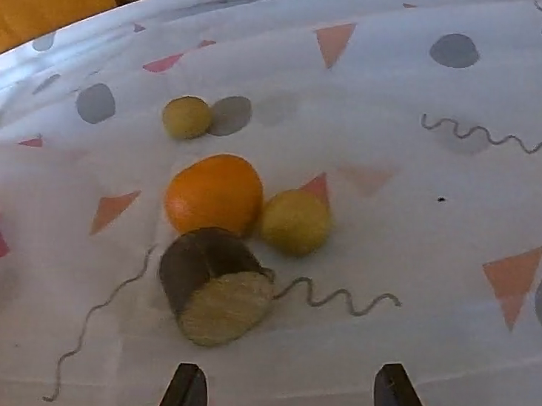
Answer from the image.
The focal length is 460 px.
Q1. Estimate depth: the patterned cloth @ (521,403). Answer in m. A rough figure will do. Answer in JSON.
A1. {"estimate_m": 0.12}

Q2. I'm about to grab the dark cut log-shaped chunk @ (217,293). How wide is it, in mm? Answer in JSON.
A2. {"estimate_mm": 33}

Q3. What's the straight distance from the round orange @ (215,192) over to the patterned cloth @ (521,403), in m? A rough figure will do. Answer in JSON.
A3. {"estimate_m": 0.13}

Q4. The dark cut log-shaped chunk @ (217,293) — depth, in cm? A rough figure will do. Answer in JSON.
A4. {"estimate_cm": 14}

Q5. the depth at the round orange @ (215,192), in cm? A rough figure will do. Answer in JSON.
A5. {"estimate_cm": 17}

